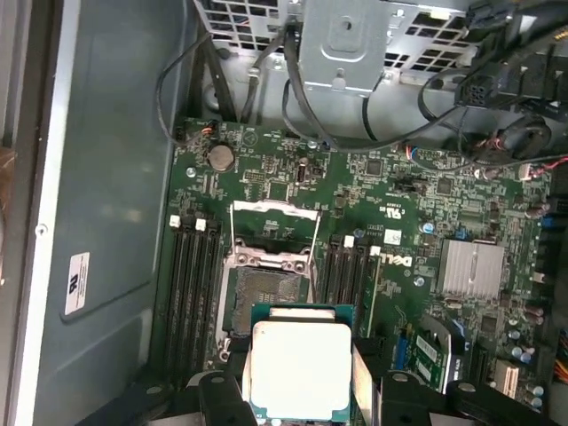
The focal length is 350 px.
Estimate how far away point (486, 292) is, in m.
0.276
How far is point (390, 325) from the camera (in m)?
0.289
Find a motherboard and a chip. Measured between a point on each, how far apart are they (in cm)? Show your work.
Motherboard: at (279, 217), depth: about 28.9 cm
Chip: at (374, 164), depth: about 28.6 cm
Difference across the image: about 8.9 cm
Depth difference = 28.9 - 28.6 = 0.3 cm
Straight-line distance = sqrt(difference across the image^2 + depth difference^2) = sqrt(8.9^2 + 0.3^2) = 8.9 cm
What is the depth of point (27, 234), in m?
0.142
